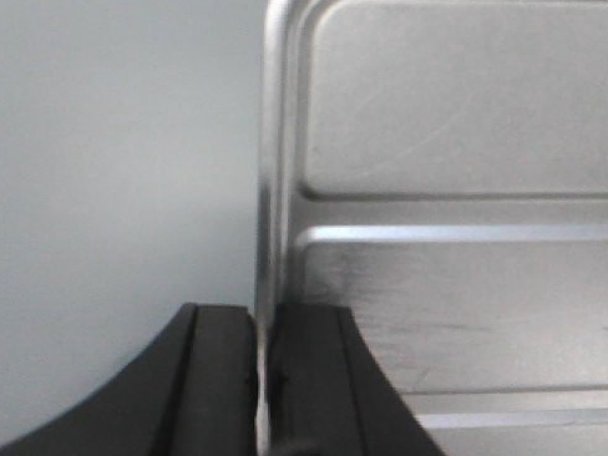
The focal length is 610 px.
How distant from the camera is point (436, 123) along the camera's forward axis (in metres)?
0.119

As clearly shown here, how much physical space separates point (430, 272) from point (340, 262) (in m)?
0.019

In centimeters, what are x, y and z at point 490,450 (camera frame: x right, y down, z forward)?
(4.3, 5.1, 14.9)

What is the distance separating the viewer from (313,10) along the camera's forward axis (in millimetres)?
109

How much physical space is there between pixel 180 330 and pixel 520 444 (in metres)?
0.091

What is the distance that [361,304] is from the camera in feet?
0.428

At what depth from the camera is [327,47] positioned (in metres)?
0.111

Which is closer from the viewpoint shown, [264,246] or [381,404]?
[381,404]

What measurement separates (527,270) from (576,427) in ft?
0.147

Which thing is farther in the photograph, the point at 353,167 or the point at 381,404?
the point at 353,167

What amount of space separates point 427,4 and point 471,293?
2.34 inches

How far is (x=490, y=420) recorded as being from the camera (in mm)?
147

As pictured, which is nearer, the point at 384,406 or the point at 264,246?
the point at 384,406

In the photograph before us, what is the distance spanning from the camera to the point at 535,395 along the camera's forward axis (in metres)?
0.148

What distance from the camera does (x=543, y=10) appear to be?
11.6 centimetres

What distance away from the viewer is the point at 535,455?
0.496ft

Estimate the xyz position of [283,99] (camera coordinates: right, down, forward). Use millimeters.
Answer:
(-4, -23, 111)

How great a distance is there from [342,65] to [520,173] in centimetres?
4.2

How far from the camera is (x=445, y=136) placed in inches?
4.75

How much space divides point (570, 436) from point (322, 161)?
0.091 m

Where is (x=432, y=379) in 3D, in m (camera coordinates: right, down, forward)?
(0.029, 0.034, 0.142)
